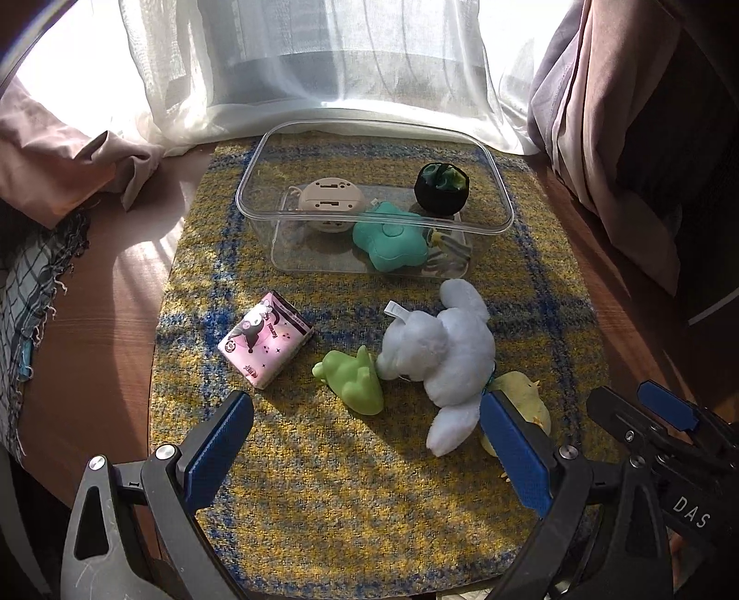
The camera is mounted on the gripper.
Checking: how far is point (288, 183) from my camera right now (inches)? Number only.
13.1
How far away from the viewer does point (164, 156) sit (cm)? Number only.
35.2
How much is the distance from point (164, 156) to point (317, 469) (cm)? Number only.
53.8
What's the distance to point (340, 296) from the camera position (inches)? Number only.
11.0
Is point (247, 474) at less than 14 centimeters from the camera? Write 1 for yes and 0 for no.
0
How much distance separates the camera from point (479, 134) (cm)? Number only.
35.6
